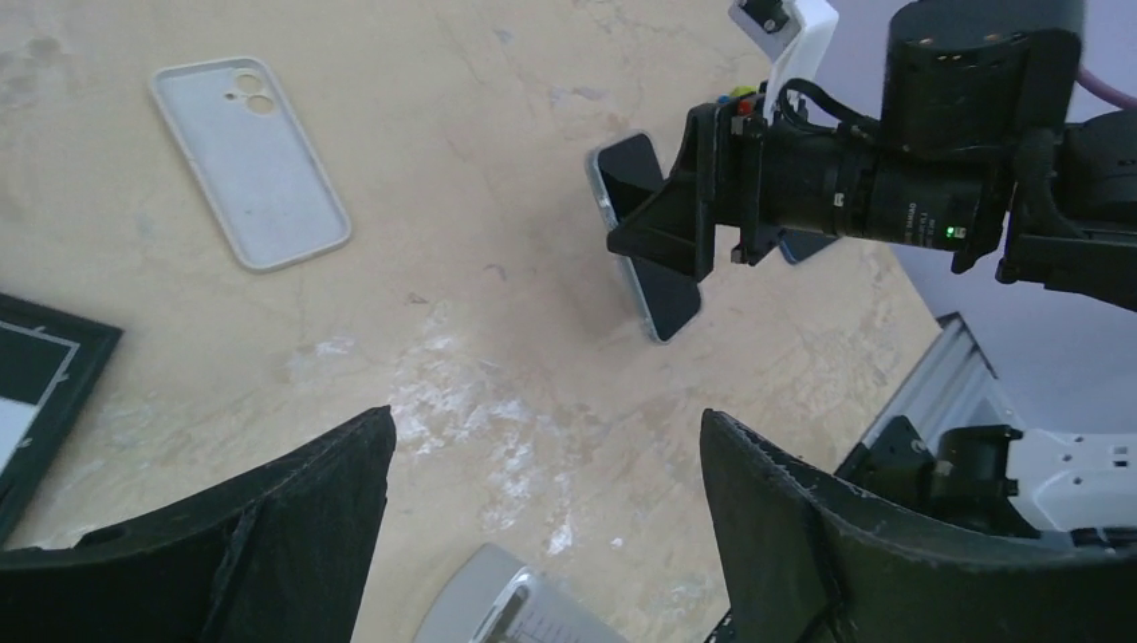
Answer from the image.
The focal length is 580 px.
For a two-finger grasp, how wide is the phone case at (223, 103) in inches?
3.1 in
How long is the phone case at (223, 103) at its longest point in inches?
6.1 in
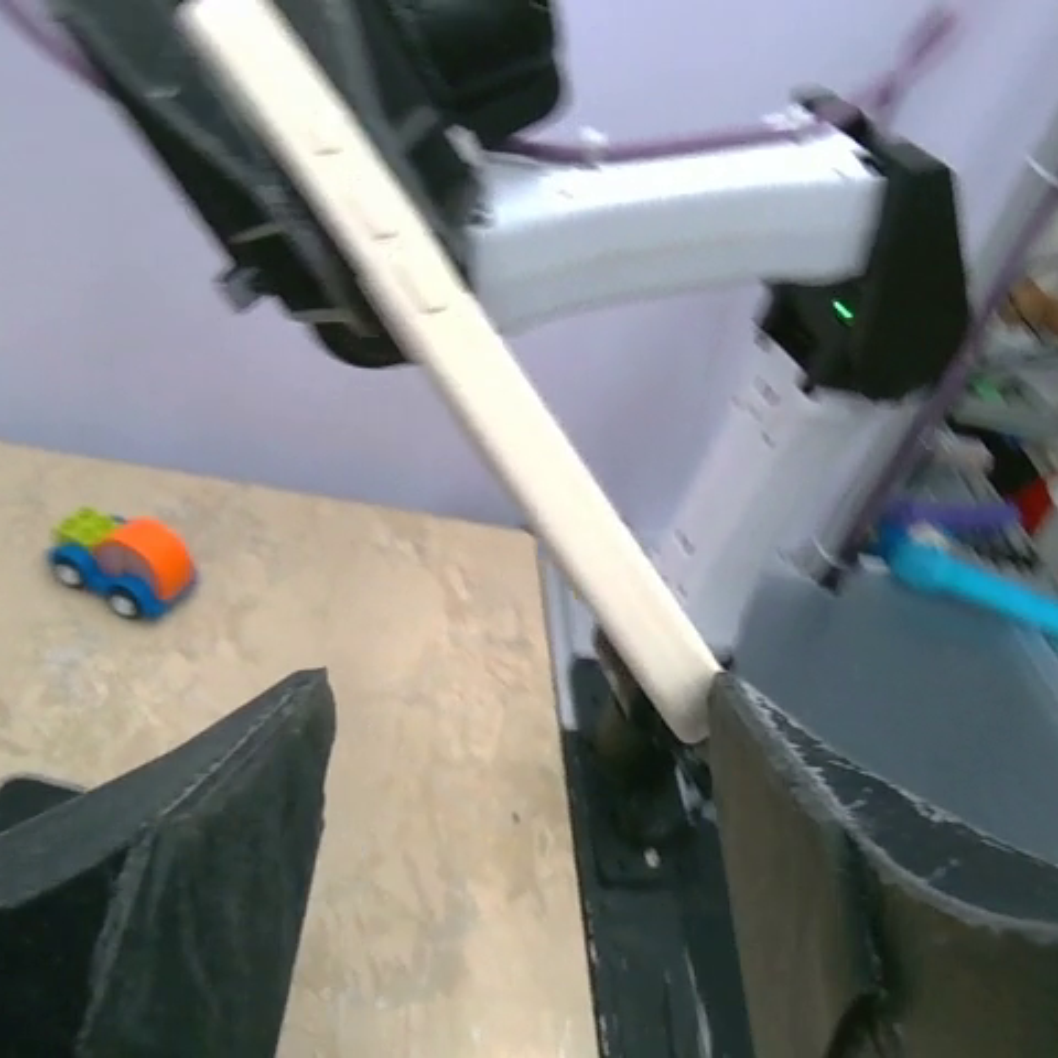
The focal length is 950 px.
For a two-finger grasp, how wide is the toy car in inches?
2.5 in
How long is the toy car at its longest point in inches?
3.9 in
